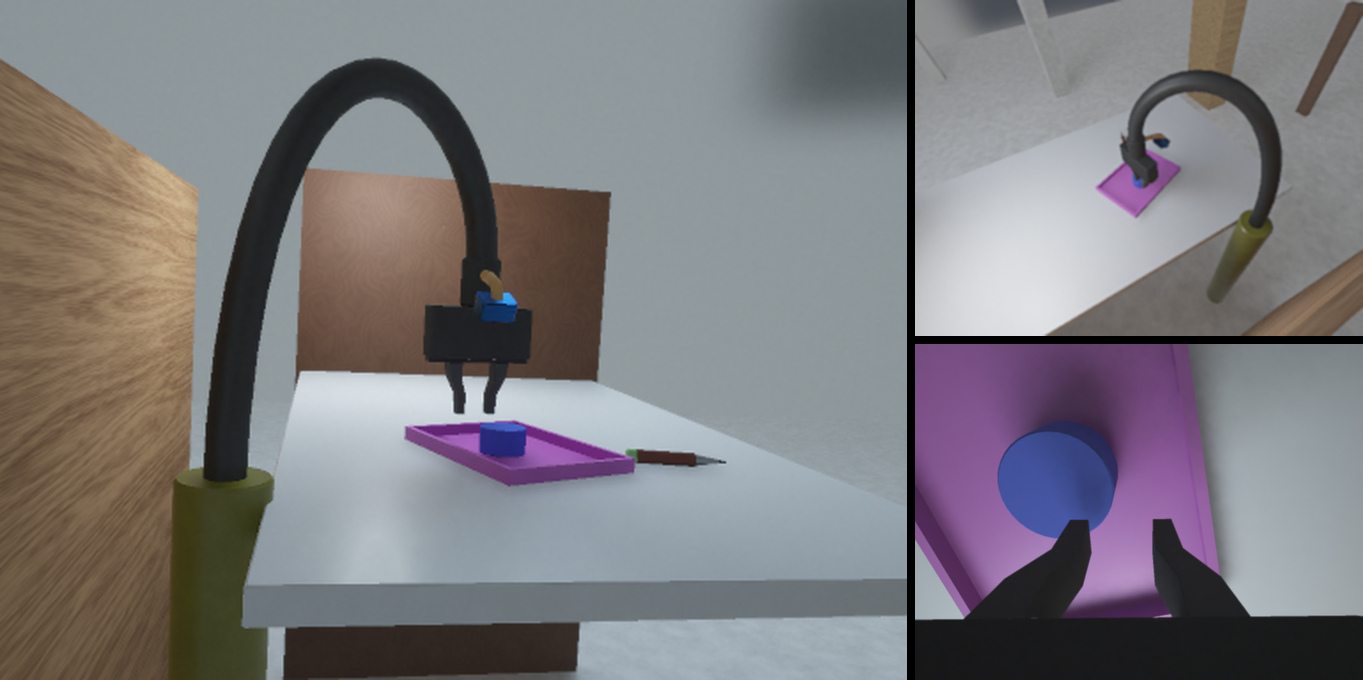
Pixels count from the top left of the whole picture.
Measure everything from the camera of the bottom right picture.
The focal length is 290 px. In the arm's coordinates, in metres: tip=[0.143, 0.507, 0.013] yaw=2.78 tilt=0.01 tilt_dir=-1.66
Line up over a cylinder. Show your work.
Cylinder: pixel (1058, 478)
Going straight down, the gripper lands at: (1125, 501)
Offset right in the image ≈ -0.031 m
Offset up in the image ≈ 0.026 m
Image right, in the arm's axes = (cos(yaw), sin(yaw)) = (cos(2.78), sin(2.78)) = (-0.935, 0.354)
Image up, in the arm's axes = (-sin(yaw), cos(yaw)) = (-0.354, -0.935)
Move = offset right * image right + offset up * image up = -0.031 * (-0.935, 0.354) + 0.026 * (-0.354, -0.935) = (0.020, -0.035) m
Goal = tip + move = (0.143, 0.507) + (0.020, -0.035) = (0.163, 0.472) m
Distance to move = sqrt(0.020^2 + (-0.035)^2) = 0.040 m
Lined up to begin with (within 0.02 m)? 0.040 >= 0.02, so no
